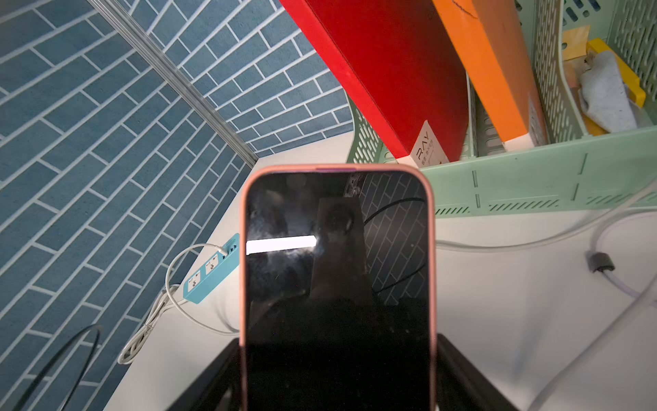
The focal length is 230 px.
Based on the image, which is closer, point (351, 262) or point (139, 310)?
point (351, 262)

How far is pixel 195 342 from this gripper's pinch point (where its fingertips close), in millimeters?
450

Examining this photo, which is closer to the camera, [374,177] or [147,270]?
[374,177]

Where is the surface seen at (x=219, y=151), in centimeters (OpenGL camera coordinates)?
(-36.0, 18.3, -73.6)

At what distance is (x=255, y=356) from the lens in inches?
3.09

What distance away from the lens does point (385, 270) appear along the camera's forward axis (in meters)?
0.08

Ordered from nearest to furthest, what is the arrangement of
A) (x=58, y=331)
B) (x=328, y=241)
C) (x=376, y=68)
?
1. (x=328, y=241)
2. (x=376, y=68)
3. (x=58, y=331)

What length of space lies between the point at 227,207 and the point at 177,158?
190mm

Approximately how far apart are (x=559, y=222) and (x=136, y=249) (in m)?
0.78

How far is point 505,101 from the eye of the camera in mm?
189

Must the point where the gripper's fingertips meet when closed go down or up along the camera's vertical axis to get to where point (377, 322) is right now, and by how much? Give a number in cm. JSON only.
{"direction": "up", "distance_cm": 1.7}

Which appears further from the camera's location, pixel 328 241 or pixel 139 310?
pixel 139 310

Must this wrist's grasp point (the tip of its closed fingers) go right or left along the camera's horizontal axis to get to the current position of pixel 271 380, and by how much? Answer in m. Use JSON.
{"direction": "left", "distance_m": 0.021}

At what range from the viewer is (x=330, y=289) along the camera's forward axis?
7.7cm

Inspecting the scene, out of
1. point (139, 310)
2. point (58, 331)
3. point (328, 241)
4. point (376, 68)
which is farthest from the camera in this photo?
point (139, 310)

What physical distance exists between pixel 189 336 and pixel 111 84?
0.56 m

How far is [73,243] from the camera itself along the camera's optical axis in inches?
18.67

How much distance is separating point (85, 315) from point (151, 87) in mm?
516

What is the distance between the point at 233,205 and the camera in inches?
26.68

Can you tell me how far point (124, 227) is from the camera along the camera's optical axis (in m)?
0.54

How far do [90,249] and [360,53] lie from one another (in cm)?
64.7

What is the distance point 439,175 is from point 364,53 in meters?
0.14

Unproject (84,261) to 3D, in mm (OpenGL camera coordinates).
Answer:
(-523, -93, -487)

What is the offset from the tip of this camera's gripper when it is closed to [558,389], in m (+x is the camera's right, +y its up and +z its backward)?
(0.178, -0.078, -0.085)

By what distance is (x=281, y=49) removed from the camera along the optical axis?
49.2cm

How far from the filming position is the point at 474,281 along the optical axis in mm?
251

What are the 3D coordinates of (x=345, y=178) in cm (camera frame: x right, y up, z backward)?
(0.5, 1.1, -7.8)
